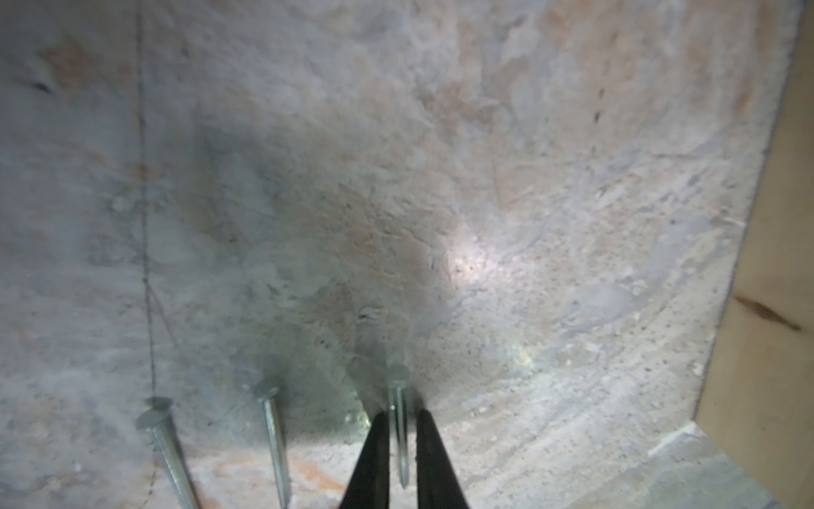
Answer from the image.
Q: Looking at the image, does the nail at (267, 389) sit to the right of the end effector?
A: No.
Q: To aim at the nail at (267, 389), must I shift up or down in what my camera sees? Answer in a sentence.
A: In the wrist camera frame, the gripper points at the nail at (267, 389) by going up.
